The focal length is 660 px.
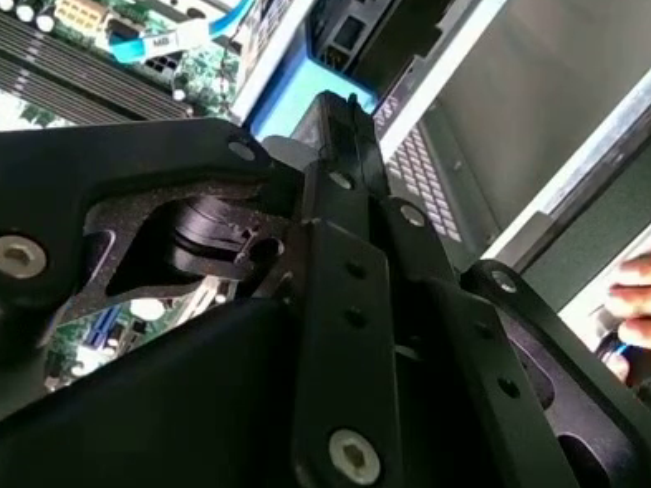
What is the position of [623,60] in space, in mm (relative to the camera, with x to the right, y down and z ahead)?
(89, -55, 195)

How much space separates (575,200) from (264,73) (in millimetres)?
87

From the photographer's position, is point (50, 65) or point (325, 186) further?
point (50, 65)

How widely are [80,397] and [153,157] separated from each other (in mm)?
43

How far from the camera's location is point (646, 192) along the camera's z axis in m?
0.17

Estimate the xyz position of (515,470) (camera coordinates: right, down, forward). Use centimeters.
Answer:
(2.1, 2.5, 7.5)

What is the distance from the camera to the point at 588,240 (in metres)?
0.17

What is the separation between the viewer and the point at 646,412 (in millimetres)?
105

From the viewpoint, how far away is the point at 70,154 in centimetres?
8.8

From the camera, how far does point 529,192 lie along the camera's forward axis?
21.6 centimetres

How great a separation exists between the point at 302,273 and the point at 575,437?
5.3 centimetres

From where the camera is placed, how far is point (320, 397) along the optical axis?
71 millimetres

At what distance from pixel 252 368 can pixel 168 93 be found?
24.9 centimetres

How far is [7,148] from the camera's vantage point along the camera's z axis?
8.2cm

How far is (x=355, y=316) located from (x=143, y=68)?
24.7 centimetres

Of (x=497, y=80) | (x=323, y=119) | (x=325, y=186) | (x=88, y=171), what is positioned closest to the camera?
(x=88, y=171)

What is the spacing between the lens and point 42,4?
10.76 inches

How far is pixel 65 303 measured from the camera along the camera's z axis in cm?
7.1

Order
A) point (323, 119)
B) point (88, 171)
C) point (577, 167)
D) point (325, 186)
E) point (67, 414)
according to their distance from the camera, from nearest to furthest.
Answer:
point (67, 414) < point (88, 171) < point (325, 186) < point (323, 119) < point (577, 167)

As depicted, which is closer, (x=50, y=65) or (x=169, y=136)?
(x=169, y=136)

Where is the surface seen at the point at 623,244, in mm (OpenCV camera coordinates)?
(78, 0, 175)

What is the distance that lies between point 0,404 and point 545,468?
60mm

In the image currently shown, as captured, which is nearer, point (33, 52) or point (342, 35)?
point (342, 35)
